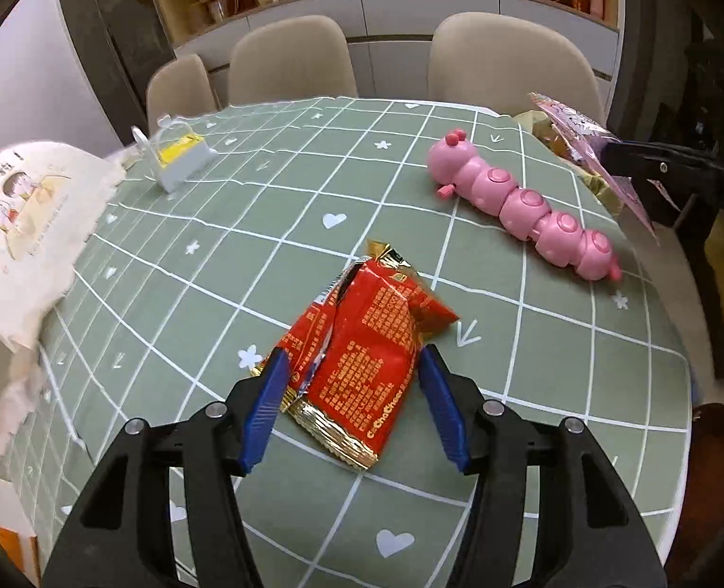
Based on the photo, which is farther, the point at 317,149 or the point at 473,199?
the point at 317,149

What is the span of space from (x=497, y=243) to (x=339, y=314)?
0.338ft

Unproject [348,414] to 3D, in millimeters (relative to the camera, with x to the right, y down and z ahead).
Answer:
(-5, 48, 109)

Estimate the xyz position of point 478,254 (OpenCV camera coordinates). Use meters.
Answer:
(0.066, -0.022, 0.154)

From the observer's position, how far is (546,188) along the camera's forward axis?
179 mm

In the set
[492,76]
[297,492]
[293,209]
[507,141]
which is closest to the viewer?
[297,492]

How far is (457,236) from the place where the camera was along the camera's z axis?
162 mm

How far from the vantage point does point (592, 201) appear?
0.554 ft

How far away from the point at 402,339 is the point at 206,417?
7.8 centimetres

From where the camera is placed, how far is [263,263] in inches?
6.67

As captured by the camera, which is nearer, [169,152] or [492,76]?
[169,152]

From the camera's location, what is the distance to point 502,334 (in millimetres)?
128

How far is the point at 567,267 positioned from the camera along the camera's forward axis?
142mm

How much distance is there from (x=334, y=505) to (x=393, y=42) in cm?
104.0

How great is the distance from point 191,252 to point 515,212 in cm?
21.5

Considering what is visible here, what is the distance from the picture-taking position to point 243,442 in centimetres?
6.7

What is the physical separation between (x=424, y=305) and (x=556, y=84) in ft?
1.773

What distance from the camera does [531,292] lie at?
137 millimetres

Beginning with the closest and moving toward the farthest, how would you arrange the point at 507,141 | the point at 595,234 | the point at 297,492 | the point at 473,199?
the point at 297,492 < the point at 595,234 < the point at 473,199 < the point at 507,141

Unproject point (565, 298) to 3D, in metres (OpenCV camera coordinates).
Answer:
(0.113, 0.003, 0.133)

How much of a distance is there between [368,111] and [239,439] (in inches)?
12.52

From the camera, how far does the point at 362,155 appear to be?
221 mm

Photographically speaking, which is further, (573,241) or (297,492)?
(573,241)
